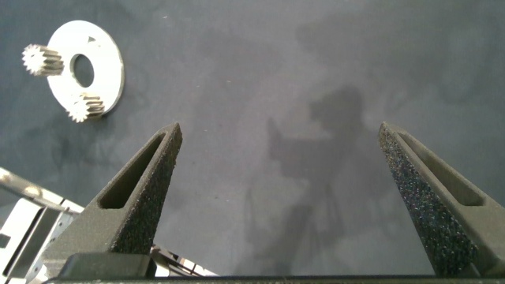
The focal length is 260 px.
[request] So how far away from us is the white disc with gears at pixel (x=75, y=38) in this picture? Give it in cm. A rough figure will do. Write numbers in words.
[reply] Thirty-seven centimetres
